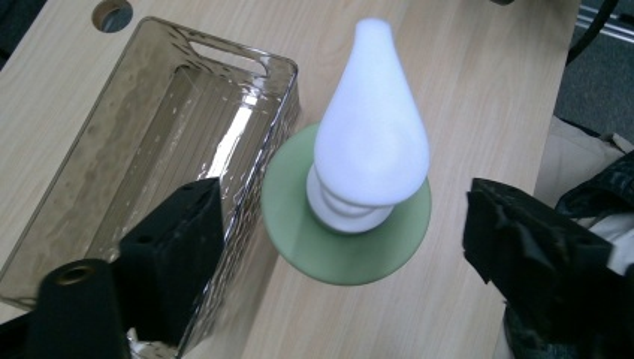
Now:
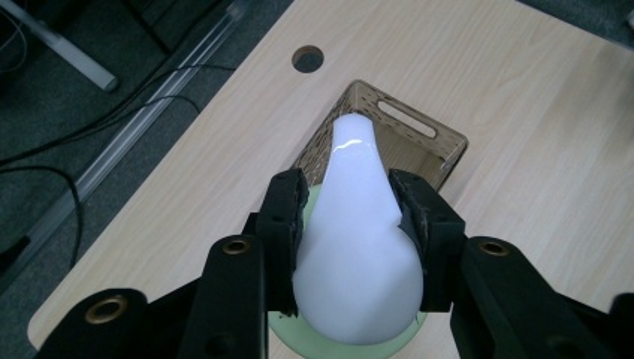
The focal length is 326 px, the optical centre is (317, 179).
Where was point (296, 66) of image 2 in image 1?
[103, 26]
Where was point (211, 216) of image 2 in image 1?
[10, 238]
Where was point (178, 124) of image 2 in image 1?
hidden
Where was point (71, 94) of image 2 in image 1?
out of view
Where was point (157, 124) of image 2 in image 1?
hidden
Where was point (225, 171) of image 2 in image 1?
[21, 175]
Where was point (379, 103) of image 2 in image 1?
[192, 46]
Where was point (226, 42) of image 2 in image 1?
hidden
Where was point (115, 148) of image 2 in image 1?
out of view
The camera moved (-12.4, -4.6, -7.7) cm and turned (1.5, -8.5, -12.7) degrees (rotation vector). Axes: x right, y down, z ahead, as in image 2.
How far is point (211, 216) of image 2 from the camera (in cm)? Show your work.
Same point in image 1: (10, 238)
Lens distortion: small
Without the rotation = (10, 238) rotated by (-1.5, 8.5, 12.7) degrees = (84, 183)
Parallax in x = 84 - 211 = -127 px
Pixels from centre = 84 - 317 = -233 px
Depth = (focal length × move right - pixels from centre × move ahead) / parallax = (326 × (-12.4) - (-233) × (-7.7)) / (-127) = (-4042.4 - 1794.1) / (-127) = -5836.5 / (-127) = 46.0 cm
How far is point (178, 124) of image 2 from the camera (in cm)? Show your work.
Same point in image 1: hidden, so can't triangulate
Depth ≈ 121.7 cm
